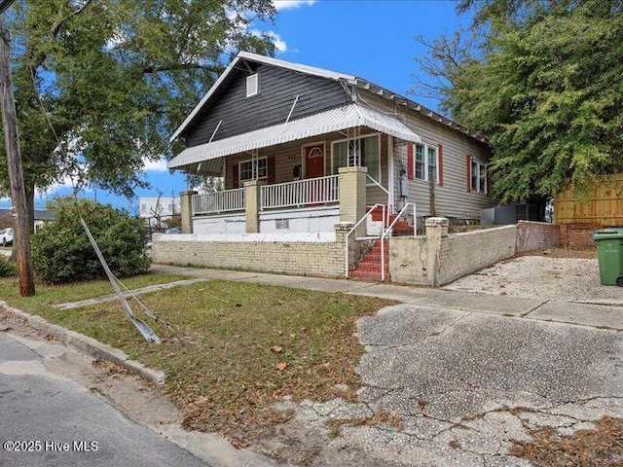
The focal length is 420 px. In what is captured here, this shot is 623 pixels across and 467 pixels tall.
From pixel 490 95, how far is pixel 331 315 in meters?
13.0

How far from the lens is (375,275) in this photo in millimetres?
10102

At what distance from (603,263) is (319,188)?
7540mm

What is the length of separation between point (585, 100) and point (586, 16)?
10.7 feet

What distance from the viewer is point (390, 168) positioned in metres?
13.3

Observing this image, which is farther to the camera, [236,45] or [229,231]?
[236,45]

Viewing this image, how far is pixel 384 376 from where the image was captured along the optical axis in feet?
14.5

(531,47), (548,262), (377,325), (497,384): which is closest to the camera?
(497,384)

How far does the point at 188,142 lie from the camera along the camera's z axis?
18.9 metres

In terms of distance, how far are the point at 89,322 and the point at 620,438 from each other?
7009 mm

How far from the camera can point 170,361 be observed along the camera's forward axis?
16.1 ft

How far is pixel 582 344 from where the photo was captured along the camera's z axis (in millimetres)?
4836

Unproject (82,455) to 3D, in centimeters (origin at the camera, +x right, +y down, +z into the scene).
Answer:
(-170, 165, 315)

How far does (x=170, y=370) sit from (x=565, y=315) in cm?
543

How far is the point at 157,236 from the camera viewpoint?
56.5 ft

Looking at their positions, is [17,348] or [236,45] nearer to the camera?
[17,348]

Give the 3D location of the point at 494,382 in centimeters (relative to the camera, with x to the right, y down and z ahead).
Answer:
(176, 144, 408)

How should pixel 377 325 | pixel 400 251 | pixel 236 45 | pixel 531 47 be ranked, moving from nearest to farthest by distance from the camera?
1. pixel 377 325
2. pixel 400 251
3. pixel 531 47
4. pixel 236 45

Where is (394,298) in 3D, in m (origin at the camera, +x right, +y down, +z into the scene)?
(1.52, 1.18, 7.75)

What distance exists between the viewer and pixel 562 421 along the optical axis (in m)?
3.35

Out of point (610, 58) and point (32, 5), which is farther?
point (32, 5)

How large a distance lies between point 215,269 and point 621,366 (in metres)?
11.5

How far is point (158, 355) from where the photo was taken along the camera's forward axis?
515cm
